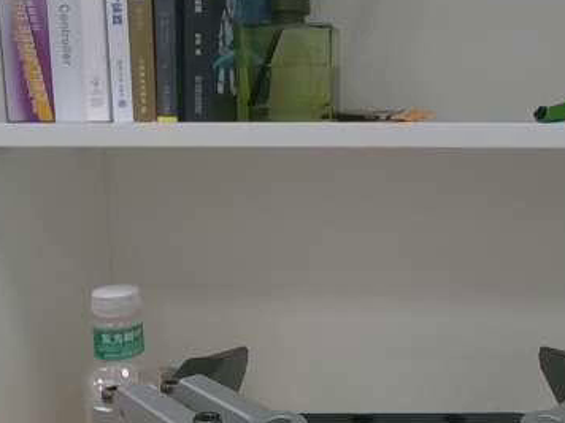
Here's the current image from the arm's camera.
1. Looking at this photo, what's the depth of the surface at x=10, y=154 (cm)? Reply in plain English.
The camera sees the surface at x=10, y=154 at a depth of 58.2 centimetres.
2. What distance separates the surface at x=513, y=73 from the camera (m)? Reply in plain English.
Seen from the camera, the surface at x=513, y=73 lies at a depth of 0.664 metres.
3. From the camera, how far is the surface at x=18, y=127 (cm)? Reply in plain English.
Seen from the camera, the surface at x=18, y=127 lies at a depth of 51.0 centimetres.
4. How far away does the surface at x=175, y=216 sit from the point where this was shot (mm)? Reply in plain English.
In this image, the depth of the surface at x=175, y=216 is roughly 756 millimetres.
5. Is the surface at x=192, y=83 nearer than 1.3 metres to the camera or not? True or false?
true
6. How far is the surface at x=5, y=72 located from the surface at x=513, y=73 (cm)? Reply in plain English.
The straight-line distance between the surface at x=5, y=72 and the surface at x=513, y=73 is 50.1 centimetres.
